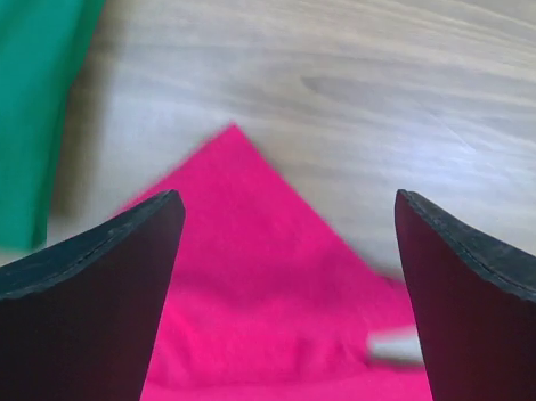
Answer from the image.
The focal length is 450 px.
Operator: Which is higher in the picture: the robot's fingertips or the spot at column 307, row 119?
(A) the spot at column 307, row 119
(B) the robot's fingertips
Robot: A
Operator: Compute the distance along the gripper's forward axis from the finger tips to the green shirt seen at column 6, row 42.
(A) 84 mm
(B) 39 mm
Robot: A
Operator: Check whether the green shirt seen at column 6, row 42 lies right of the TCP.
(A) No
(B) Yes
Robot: A
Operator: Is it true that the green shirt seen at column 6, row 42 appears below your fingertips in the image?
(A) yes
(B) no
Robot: B
